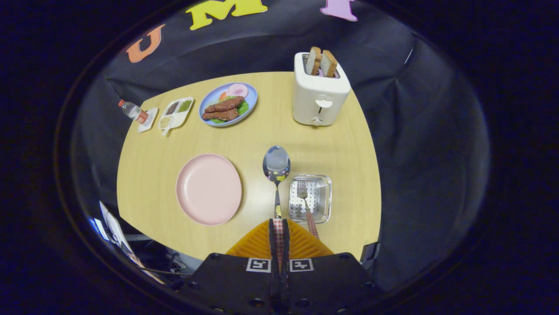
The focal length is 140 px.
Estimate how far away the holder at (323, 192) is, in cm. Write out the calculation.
Real span ~ 9.9 cm
Edge pixels: (289, 198), (331, 199)
Apparent span = sqrt((331 - 289)**2 + (199 - 198)**2) = 42 px
Depth = focal length * real span / apparent span = 140 * 9.9 / 42 = 33.0 cm
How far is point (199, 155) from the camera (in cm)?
33.6
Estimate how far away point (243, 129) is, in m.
0.400
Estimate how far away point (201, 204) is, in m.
0.317
